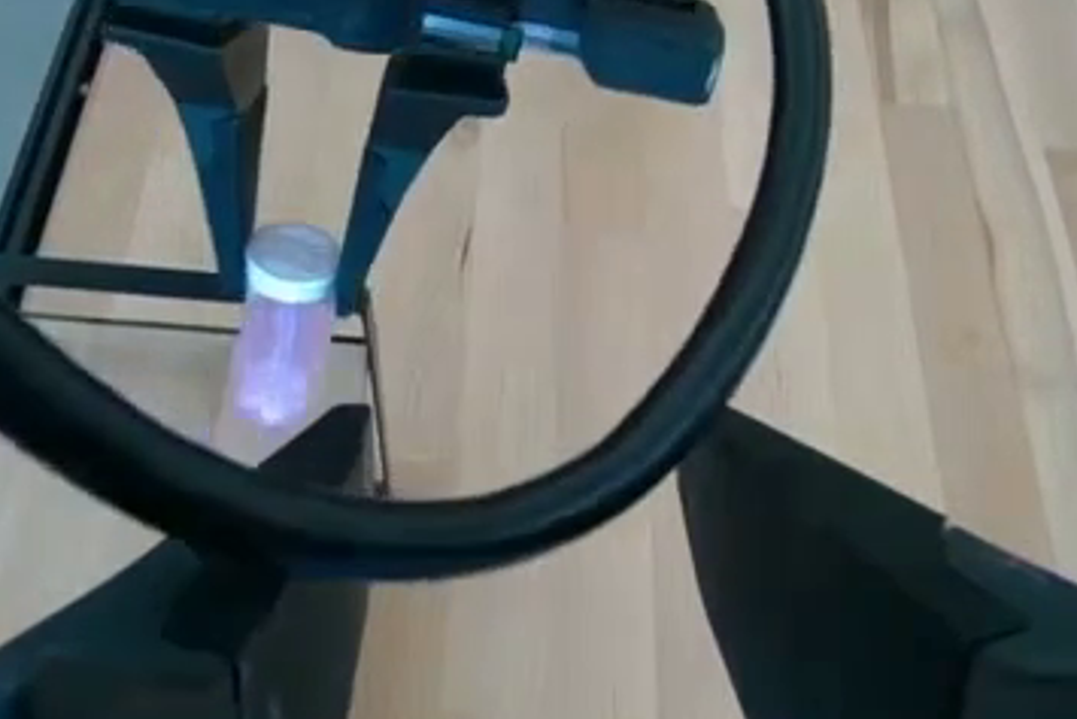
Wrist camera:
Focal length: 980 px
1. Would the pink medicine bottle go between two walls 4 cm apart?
yes
